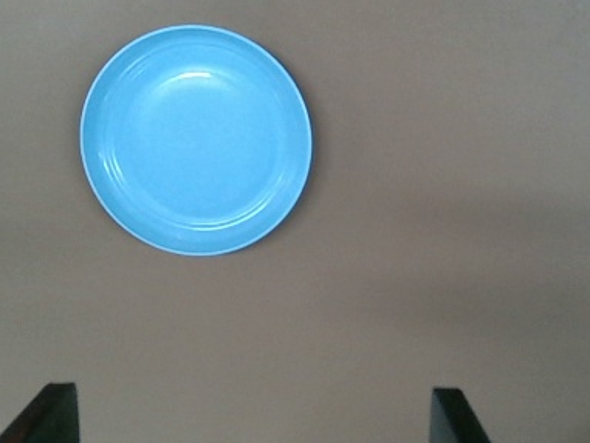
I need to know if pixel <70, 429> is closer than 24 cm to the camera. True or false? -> true
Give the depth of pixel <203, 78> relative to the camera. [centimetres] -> Depth: 51 cm.
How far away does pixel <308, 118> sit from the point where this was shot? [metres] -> Estimated at 0.53 m.
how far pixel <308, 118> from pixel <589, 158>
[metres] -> It's about 0.25 m.
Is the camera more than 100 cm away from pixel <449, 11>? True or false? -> false
